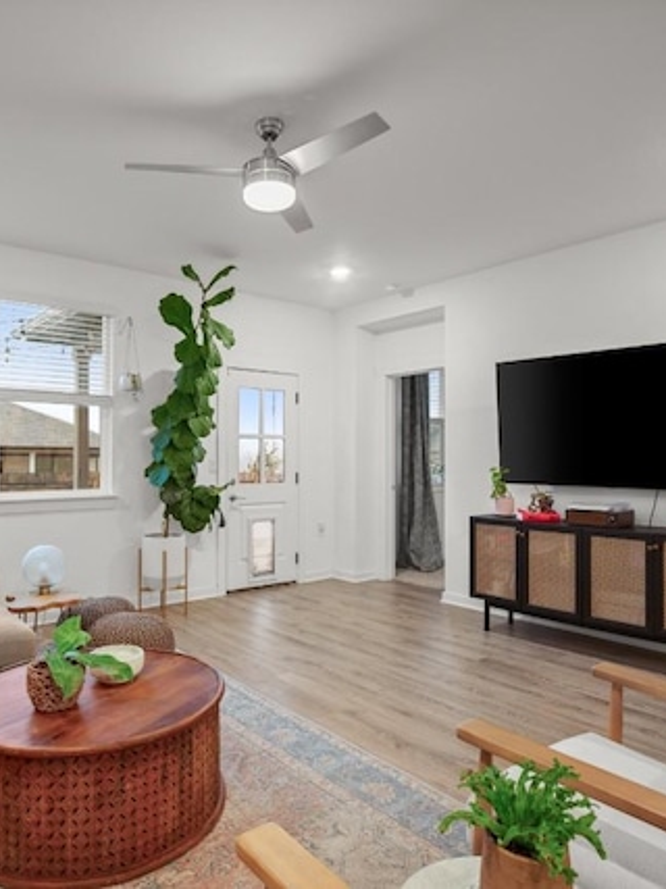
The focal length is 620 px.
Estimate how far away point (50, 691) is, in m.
2.04
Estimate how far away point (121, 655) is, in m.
2.38
